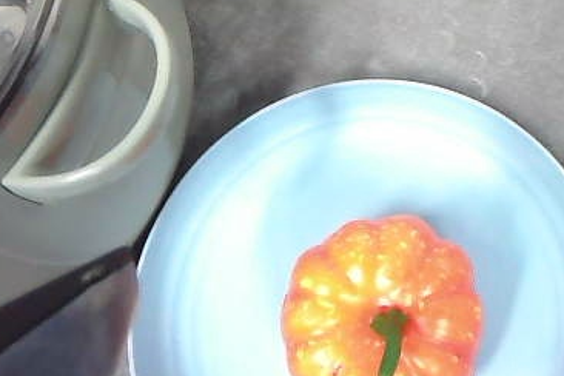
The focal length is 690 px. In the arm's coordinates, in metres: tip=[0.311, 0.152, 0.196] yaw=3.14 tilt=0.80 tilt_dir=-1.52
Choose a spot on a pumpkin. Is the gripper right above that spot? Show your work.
Pumpkin: pixel (384, 316)
Where the gripper would land: (396, 347)
Offset right in the image ≈ -0.004 m
Offset up in the image ≈ 0.011 m
Image right, in the arm's axes = (cos(yaw), sin(yaw)) = (cos(3.14), sin(3.14)) = (-1.000, 0.002)
Image up, in the arm's axes = (-sin(yaw), cos(yaw)) = (-0.002, -1.000)
Move = offset right · image right + offset up · image up = -0.004 · (-1.000, 0.002) + 0.011 · (-0.002, -1.000) = (0.004, -0.011) m
New position = tip + move = (0.311, 0.152) + (0.004, -0.011) = (0.315, 0.141) m
Length of the move = √(0.004² + (-0.011)²) = 0.012 m
Lined up (within 0.02 m)? 0.012 < 0.02, so yes
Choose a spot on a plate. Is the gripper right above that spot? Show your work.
Plate: pixel (524, 211)
Where the gripper would land: (396, 347)
Offset right in the image ≈ 0.057 m
Offset up in the image ≈ 0.065 m
Image right, in the arm's axes = (cos(yaw), sin(yaw)) = (cos(3.14), sin(3.14)) = (-1.000, 0.002)
Image up, in the arm's axes = (-sin(yaw), cos(yaw)) = (-0.002, -1.000)
Move = offset right · image right + offset up · image up = 0.057 · (-1.000, 0.002) + 0.065 · (-0.002, -1.000) = (-0.057, -0.065) m
New position = tip + move = (0.311, 0.152) + (-0.057, -0.065) = (0.254, 0.087) m
Length of the move = √((-0.057)² + (-0.065)²) = 0.086 m
Lined up (within 0.02 m)? 0.086 ≥ 0.02, so no
